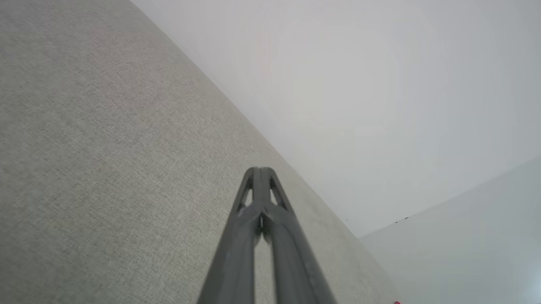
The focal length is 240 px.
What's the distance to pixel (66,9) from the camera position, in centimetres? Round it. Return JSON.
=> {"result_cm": 24}
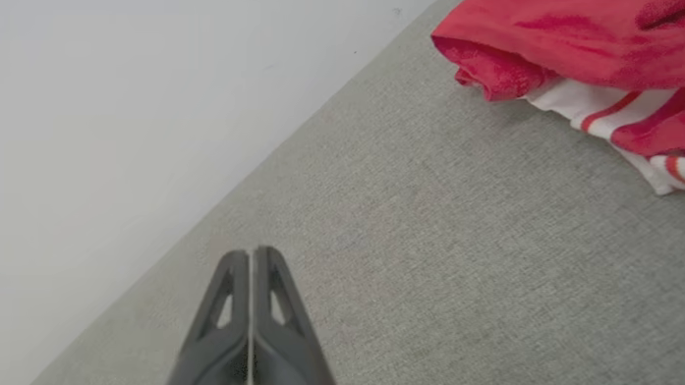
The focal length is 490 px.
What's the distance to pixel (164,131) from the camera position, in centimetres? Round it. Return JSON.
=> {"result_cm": 59}
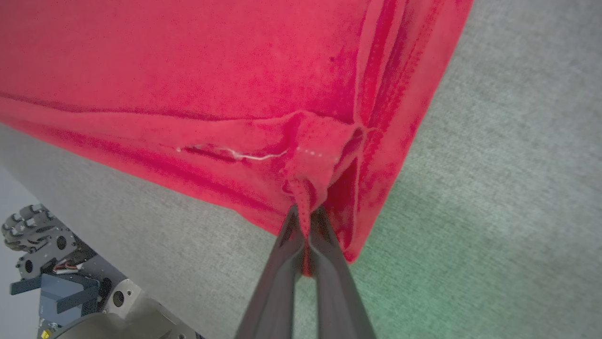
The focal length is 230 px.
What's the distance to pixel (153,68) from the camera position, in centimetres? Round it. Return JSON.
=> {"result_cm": 12}
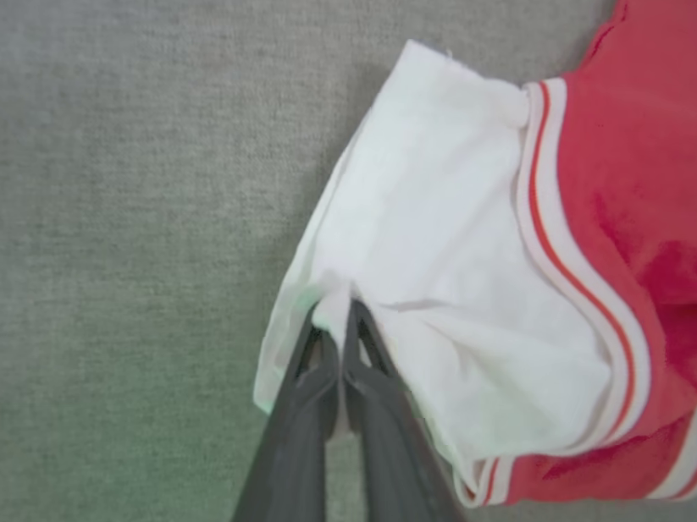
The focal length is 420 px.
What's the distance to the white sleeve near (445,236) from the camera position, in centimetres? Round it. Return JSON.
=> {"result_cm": 15}
